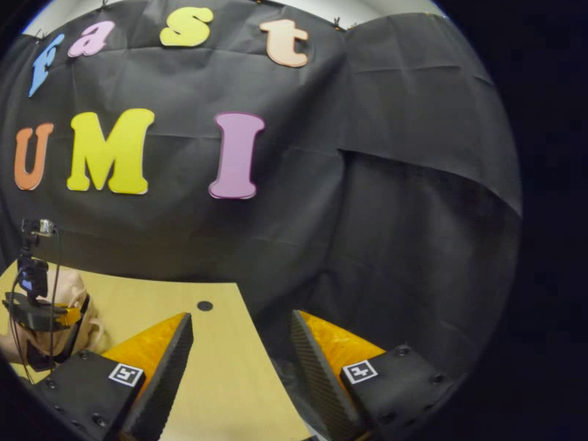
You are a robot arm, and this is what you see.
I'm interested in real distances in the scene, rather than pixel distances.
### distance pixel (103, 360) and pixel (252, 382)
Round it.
I'd say 57 centimeters.

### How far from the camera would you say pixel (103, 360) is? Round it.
Estimated at 6 centimeters.

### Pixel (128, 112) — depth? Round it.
Maybe 60 centimeters.

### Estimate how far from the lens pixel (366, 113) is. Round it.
Maybe 87 centimeters.

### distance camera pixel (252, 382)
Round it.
About 47 centimeters from the camera.

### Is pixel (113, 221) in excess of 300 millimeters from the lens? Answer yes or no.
Yes.

